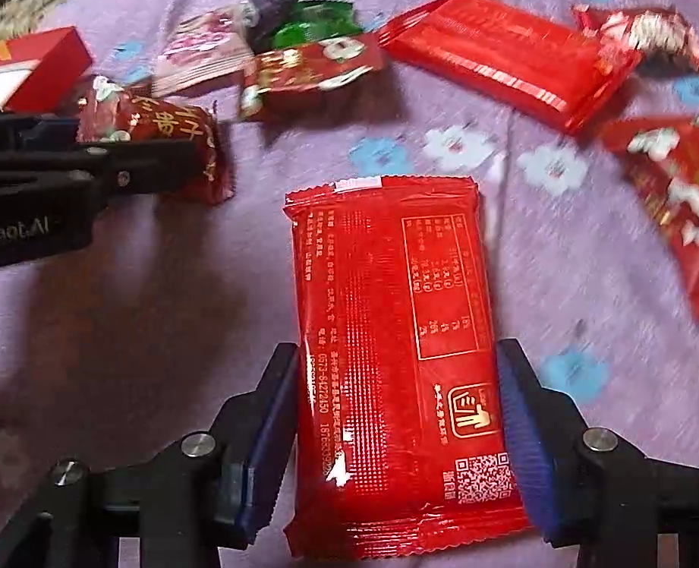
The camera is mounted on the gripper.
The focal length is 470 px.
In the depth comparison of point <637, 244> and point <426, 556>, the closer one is point <426, 556>.
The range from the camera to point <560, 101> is 15.1cm.
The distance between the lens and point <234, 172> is 17.9cm.
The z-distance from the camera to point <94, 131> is 15.9cm.
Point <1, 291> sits 17.4cm from the camera.
